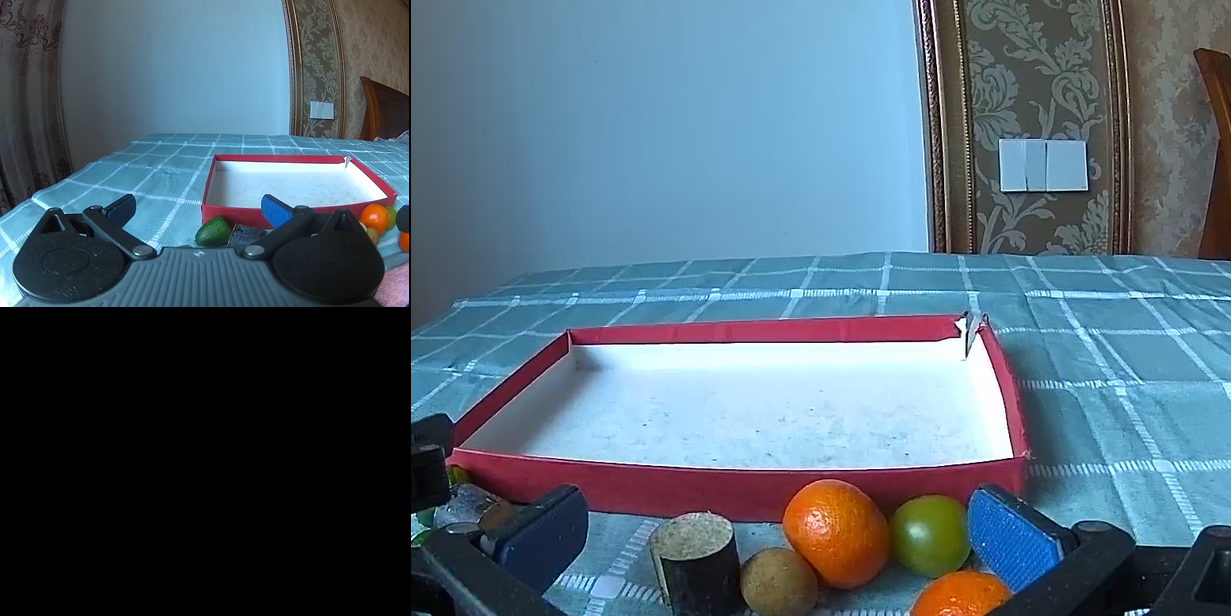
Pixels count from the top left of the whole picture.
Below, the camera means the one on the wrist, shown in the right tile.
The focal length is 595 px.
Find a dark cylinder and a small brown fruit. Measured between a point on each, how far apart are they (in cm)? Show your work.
Dark cylinder: pixel (696, 570), depth ≈ 20.6 cm
Small brown fruit: pixel (778, 584), depth ≈ 20.7 cm
Gap in the image plane ≈ 3.0 cm
Depth gap = 20.7 − 20.6 = 0.1 cm
Total distance = √(gap in the image plane² + depth gap²) = √(3.0² + 0.1²) = 3.0 cm
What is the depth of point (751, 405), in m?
0.383
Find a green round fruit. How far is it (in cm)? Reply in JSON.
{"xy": [930, 535], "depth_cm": 21.8}
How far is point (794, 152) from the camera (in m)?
0.943
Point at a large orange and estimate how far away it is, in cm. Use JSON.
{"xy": [837, 532], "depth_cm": 21.2}
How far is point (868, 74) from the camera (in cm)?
89.6
